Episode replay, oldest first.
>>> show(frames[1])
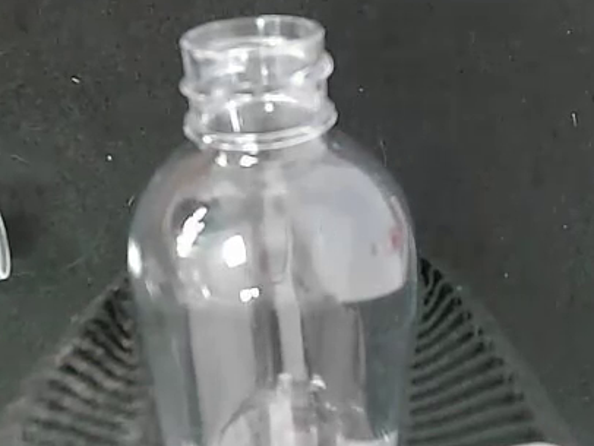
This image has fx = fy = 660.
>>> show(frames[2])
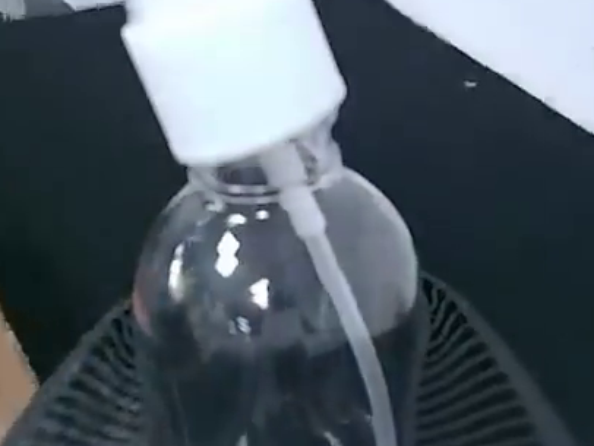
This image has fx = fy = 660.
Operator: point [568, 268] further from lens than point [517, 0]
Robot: no
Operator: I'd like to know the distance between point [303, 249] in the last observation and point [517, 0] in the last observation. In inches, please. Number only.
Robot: 15.0
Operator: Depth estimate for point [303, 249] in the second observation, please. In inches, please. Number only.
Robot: 3.6
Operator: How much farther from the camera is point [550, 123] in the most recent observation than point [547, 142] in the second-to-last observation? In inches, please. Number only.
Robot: 7.9
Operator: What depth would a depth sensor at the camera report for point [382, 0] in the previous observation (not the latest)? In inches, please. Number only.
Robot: 7.3
